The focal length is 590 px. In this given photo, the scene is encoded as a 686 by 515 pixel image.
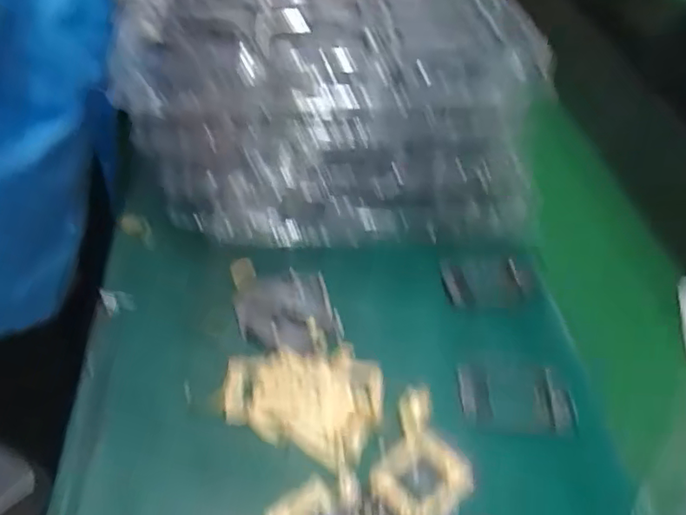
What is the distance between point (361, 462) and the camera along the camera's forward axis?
369 millimetres

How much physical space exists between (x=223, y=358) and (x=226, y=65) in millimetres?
204

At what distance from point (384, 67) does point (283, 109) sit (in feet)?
0.249

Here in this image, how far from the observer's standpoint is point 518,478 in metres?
0.381

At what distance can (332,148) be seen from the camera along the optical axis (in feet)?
1.456

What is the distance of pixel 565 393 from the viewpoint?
422 mm

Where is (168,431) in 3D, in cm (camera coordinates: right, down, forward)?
(-11.2, 11.1, 36.9)

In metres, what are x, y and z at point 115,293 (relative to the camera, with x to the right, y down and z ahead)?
(-0.175, 0.028, 0.435)

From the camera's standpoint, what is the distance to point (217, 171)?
452mm

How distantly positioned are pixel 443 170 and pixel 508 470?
8.71 inches

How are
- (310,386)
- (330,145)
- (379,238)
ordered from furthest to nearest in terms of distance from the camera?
(379,238) → (330,145) → (310,386)

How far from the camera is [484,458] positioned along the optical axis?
1.274 feet

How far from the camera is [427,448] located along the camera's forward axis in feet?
1.251

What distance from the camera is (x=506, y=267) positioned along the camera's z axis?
0.483m

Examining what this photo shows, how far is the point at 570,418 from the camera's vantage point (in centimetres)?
40.9

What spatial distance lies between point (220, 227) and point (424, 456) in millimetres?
238

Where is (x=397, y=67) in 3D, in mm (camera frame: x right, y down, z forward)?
(36, -131, 411)

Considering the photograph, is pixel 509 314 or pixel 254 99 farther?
pixel 509 314

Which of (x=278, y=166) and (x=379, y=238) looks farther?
(x=379, y=238)

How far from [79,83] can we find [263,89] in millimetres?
246

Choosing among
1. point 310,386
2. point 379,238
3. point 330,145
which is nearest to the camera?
point 310,386

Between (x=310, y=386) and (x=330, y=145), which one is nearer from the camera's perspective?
(x=310, y=386)

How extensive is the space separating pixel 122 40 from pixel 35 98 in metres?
0.099
